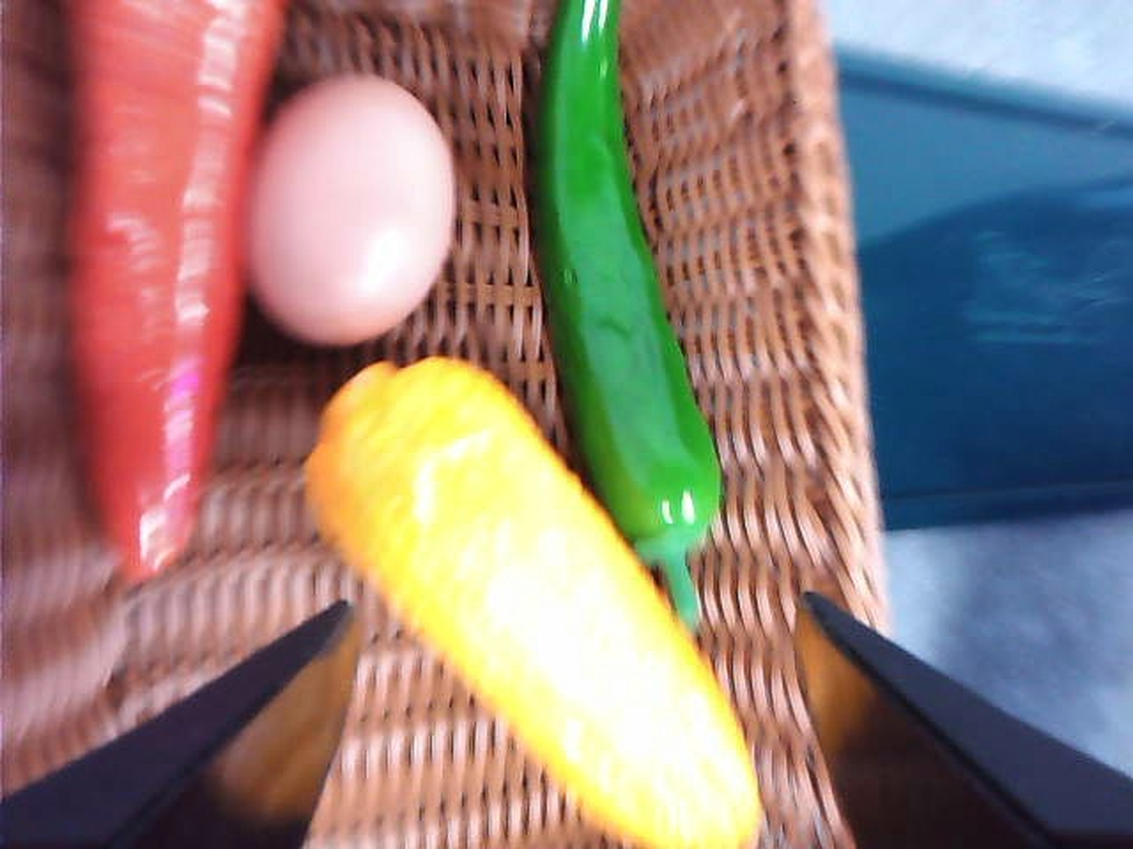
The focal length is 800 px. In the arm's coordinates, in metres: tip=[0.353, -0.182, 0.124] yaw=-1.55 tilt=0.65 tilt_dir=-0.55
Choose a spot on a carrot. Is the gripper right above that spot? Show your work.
Carrot: at (160, 267)
Spot straight below the gripper: (509, 607)
Offset right in the image ~ -0.068 m
Offset up in the image ~ 0.064 m
Image right, in the arm's axes = (cos(yaw), sin(yaw)) = (cos(-1.55), sin(-1.55)) = (0.021, -1.000)
Image up, in the arm's axes = (-sin(yaw), cos(yaw)) = (1.000, 0.021)
Move = offset right * image right + offset up * image up = -0.068 * (0.021, -1.000) + 0.064 * (1.000, 0.021) = (0.063, 0.069) m
New position = tip + move = (0.353, -0.182) + (0.063, 0.069) = (0.416, -0.113) m
Length of the move = sqrt(0.063**2 + 0.069**2) = 0.093 m
Lined up (within 0.02 m)? 0.093 >= 0.02, so no
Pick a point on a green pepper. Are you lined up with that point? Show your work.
Green pepper: at (622, 338)
Spot straight below the gripper: (509, 607)
Offset right in the image ~ 0.031 m
Offset up in the image ~ 0.061 m
Image right, in the arm's axes = (cos(yaw), sin(yaw)) = (cos(-1.55), sin(-1.55)) = (0.021, -1.000)
Image up, in the arm's axes = (-sin(yaw), cos(yaw)) = (1.000, 0.021)
Move = offset right * image right + offset up * image up = 0.031 * (0.021, -1.000) + 0.061 * (1.000, 0.021) = (0.062, -0.030) m
New position = tip + move = (0.353, -0.182) + (0.062, -0.030) = (0.415, -0.212) m
Length of the move = sqrt(0.062**2 + (-0.030)**2) = 0.069 m
Lined up (within 0.02 m)? 0.069 >= 0.02, so no
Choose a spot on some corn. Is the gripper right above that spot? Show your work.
Corn: at (531, 595)
Spot straight below the gripper: (509, 607)
Offset right in the image ~ 0.004 m
Offset up in the image ~ 0.002 m
Image right, in the arm's axes = (cos(yaw), sin(yaw)) = (cos(-1.55), sin(-1.55)) = (0.021, -1.000)
Image up, in the arm's axes = (-sin(yaw), cos(yaw)) = (1.000, 0.021)
Move = offset right * image right + offset up * image up = 0.004 * (0.021, -1.000) + 0.002 * (1.000, 0.021) = (0.002, -0.004) m
New position = tip + move = (0.353, -0.182) + (0.002, -0.004) = (0.355, -0.186) m
Length of the move = sqrt(0.002**2 + (-0.004)**2) = 0.004 m
Lined up (within 0.02 m)? 0.004 < 0.02, so yes
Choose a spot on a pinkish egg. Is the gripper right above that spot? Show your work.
Pinkish egg: at (349, 206)
Spot straight below the gripper: (509, 607)
Offset right in the image ~ -0.034 m
Offset up in the image ~ 0.080 m
Image right, in the arm's axes = (cos(yaw), sin(yaw)) = (cos(-1.55), sin(-1.55)) = (0.021, -1.000)
Image up, in the arm's axes = (-sin(yaw), cos(yaw)) = (1.000, 0.021)
Move = offset right * image right + offset up * image up = -0.034 * (0.021, -1.000) + 0.080 * (1.000, 0.021) = (0.079, 0.036) m
New position = tip + move = (0.353, -0.182) + (0.079, 0.036) = (0.432, -0.146) m
Length of the move = sqrt(0.079**2 + 0.036**2) = 0.087 m
Lined up (within 0.02 m)? 0.087 >= 0.02, so no
